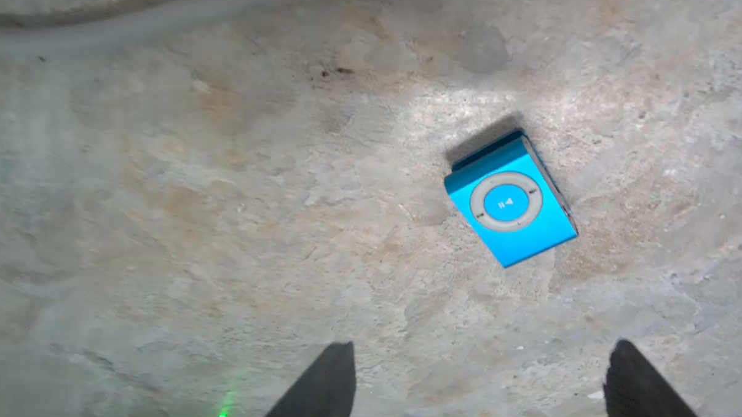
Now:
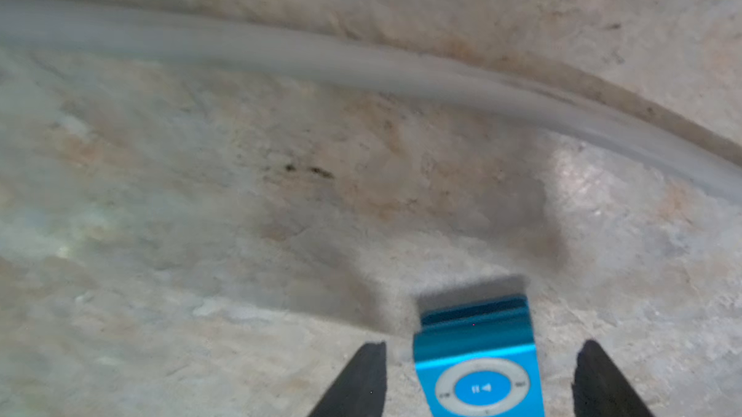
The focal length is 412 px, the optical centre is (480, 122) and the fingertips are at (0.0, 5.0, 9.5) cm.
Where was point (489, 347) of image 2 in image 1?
[499, 166]
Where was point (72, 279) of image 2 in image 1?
[231, 196]
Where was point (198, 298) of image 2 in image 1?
[305, 191]
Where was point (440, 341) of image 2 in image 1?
[464, 175]
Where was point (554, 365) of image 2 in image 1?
[576, 188]
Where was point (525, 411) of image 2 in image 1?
[549, 218]
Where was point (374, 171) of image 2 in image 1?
[377, 58]
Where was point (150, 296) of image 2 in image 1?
[277, 197]
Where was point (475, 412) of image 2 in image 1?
[509, 226]
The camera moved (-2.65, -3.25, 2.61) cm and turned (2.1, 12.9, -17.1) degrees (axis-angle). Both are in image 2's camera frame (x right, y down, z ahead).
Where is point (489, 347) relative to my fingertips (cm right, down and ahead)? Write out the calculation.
Same point in image 1: (499, 166)
Lens distortion: small
Corrected for the turn = (499, 166) rotated by (-2.1, -12.9, 17.1) degrees = (390, 172)
Shift in y = 172 - 347 = -175 px
Pixels from centre = 172 - 122 = 50 px
Depth = (focal length * move down - pixels from centre * move ahead) / shift = (412 * (-3.25) - 50 * 2.61) / (-175) = (-1339 - 130.5) / (-175) = -1469.5 / (-175) = 8.4 cm
Right of the camera ≈ 0.2 cm
Down from the camera ≈ 4.3 cm
Offset = (right, down, depth) - fingertips = (0.2, 4.3, 8.4) - (0.0, 5.0, 9.5) = (0.2, -0.7, -1.1) cm
Is that point where the fingertips would close? maybe
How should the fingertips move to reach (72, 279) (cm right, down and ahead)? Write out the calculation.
Same point in image 1: (231, 196)
Lens distortion: small
Corrected for the turn = (231, 196) rotated by (-2.1, -12.9, 17.1) degrees = (64, 120)
Shift in y = 120 - 279 = -159 px
Pixels from centre = 120 - 122 = -2 px
Depth = (focal length * move down - pixels from centre * move ahead) / shift = (412 * (-3.25) - (-2) * 2.61) / (-159) = (-1339 - (-5.22)) / (-159) = -1333.78 / (-159) = 8.4 cm
Right of the camera ≈ -8.3 cm
Down from the camera ≈ 3.0 cm
Offset = (right, down, depth) - fingertips = (-8.3, 3.0, 8.4) - (0.0, 5.0, 9.5) = (-8.3, -2.0, -1.1) cm
Is that point where the fingertips would close? no
